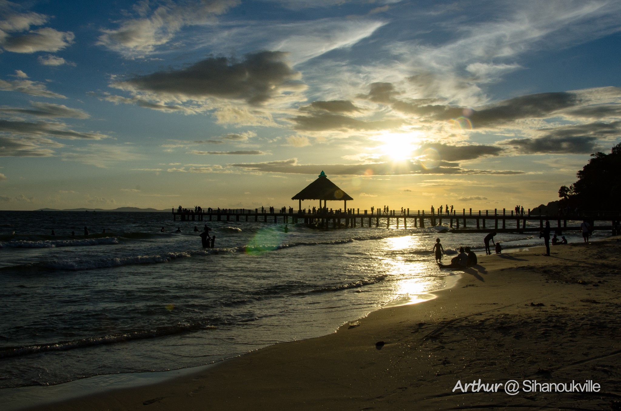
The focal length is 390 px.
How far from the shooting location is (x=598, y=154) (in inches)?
2616

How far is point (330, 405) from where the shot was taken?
379cm

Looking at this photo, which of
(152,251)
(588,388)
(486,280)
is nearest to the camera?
(588,388)

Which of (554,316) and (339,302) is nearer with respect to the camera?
(554,316)

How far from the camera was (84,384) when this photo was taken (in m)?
4.72

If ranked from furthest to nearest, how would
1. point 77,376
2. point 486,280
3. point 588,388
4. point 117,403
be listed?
point 486,280
point 77,376
point 117,403
point 588,388

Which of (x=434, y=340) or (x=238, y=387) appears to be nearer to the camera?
(x=238, y=387)

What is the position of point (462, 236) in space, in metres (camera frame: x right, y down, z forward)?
(14.28, 2.95, 37.03)

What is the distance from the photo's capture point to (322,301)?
949cm

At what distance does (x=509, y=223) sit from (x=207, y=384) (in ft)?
250

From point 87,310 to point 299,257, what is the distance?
473 inches

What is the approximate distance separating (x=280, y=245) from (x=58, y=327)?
63.9 feet

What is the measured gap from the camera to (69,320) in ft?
25.3

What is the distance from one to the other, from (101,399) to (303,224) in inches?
2061

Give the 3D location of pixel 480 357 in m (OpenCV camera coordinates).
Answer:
(1.99, 1.78, 4.61)

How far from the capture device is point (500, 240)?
1204 inches

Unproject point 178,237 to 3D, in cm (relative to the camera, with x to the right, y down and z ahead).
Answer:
(-1173, 281, 3497)

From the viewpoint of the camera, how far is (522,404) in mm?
3408

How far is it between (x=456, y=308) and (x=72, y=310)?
8022mm

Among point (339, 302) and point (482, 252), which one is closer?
point (339, 302)

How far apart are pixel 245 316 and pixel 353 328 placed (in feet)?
8.08

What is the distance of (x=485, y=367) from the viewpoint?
4324 millimetres

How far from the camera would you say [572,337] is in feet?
16.1
